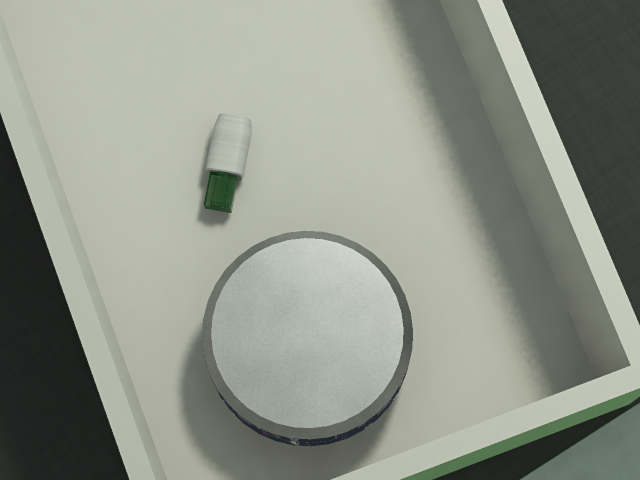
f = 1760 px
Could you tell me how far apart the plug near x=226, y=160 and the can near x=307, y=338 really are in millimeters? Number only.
89
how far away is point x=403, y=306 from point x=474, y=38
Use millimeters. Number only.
116
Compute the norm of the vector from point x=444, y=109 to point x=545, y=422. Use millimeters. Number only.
164
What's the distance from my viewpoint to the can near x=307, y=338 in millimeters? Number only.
701
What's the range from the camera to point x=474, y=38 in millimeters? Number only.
726
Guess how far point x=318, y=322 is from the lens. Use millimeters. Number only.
703
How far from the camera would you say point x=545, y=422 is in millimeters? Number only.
657
